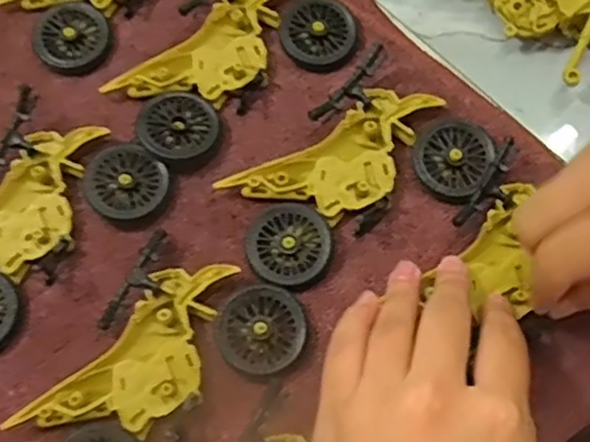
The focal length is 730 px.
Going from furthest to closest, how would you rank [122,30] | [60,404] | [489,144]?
[122,30]
[489,144]
[60,404]

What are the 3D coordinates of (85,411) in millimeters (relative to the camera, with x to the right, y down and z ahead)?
(-83, 76, 294)

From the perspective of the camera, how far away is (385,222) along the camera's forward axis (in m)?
0.32

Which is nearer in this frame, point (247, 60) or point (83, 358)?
point (83, 358)

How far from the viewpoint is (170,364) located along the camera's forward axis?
29.9cm

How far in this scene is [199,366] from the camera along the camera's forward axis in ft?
0.98

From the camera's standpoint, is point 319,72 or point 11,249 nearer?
point 11,249

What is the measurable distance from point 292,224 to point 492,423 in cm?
12.8

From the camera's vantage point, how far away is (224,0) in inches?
14.12

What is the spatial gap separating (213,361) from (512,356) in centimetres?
11.9

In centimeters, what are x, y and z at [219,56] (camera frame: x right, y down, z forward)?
(-3.6, -7.8, 35.2)

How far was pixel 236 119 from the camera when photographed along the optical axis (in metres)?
0.35

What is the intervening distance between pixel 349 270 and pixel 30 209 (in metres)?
0.14

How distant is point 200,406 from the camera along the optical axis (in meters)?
0.30

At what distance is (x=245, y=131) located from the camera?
0.34 m

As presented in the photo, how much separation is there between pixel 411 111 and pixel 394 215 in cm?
4.9

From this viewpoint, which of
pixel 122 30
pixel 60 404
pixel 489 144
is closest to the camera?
pixel 60 404

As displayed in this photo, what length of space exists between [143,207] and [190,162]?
30 millimetres

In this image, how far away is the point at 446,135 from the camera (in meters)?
0.33

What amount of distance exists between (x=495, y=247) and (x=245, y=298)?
4.25 inches

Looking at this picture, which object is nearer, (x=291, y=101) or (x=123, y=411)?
(x=123, y=411)

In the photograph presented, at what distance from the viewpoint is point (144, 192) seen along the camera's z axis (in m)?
0.33

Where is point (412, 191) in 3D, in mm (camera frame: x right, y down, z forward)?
(53, -13, 327)
